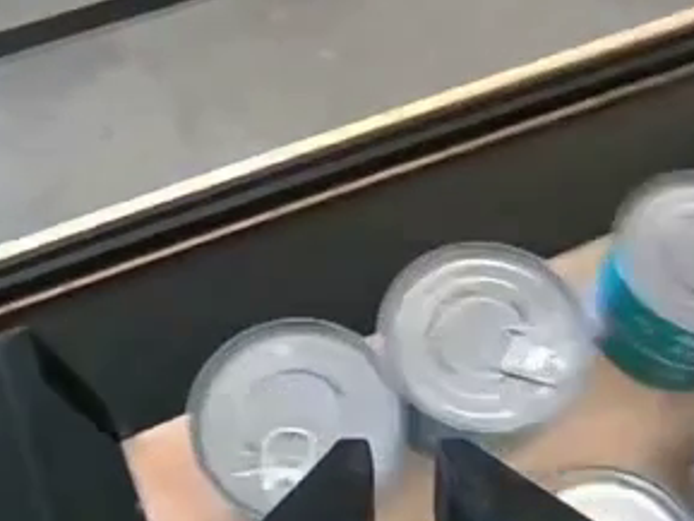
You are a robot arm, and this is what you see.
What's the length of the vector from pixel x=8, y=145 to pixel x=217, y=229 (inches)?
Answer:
49.5
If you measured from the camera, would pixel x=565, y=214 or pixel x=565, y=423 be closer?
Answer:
pixel x=565, y=423
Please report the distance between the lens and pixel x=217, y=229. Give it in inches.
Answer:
18.8
